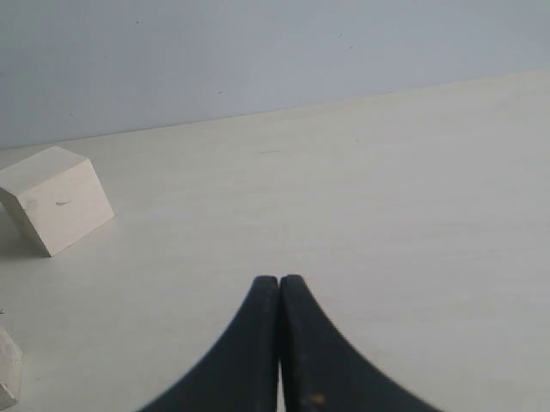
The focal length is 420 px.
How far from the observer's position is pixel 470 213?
1.332 ft

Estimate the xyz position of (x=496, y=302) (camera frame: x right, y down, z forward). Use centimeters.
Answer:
(16.6, 8.4, 31.8)

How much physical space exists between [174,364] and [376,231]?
213 millimetres

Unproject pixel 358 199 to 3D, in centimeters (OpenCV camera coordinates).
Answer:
(9.1, 1.1, 45.2)

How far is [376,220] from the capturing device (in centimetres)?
41.9

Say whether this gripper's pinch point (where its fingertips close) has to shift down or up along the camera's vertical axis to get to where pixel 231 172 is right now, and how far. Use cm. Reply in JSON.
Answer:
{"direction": "up", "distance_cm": 5.6}

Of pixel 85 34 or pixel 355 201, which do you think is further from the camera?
pixel 85 34

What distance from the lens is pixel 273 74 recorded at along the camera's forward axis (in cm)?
66.2

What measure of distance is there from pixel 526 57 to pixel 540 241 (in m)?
0.407

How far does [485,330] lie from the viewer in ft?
0.985

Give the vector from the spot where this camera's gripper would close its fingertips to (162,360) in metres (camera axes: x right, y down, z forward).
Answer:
(-0.085, 0.096, 0.201)

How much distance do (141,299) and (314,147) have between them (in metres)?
0.299

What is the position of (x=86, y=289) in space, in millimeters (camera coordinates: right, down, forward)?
(-176, 94, 401)

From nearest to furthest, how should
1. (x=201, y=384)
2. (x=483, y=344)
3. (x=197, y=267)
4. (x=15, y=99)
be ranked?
(x=201, y=384), (x=483, y=344), (x=197, y=267), (x=15, y=99)

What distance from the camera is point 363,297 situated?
34.1 cm

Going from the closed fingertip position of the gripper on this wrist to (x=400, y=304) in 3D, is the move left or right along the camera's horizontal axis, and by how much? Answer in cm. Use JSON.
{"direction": "right", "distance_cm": 9.7}

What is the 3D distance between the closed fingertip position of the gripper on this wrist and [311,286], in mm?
246

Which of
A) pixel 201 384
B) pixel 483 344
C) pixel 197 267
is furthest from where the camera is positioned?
pixel 197 267

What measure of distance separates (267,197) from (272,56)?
10.58 inches

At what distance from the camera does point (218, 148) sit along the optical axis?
60.6 centimetres

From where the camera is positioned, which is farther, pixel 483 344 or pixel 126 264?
pixel 126 264

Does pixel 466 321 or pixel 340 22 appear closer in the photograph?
pixel 466 321

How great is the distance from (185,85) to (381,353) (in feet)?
1.690

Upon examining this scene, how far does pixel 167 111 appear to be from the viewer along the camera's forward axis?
2.295ft

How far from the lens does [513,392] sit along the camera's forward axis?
262 millimetres

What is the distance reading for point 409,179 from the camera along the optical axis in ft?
1.534

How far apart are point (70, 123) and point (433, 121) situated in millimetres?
573
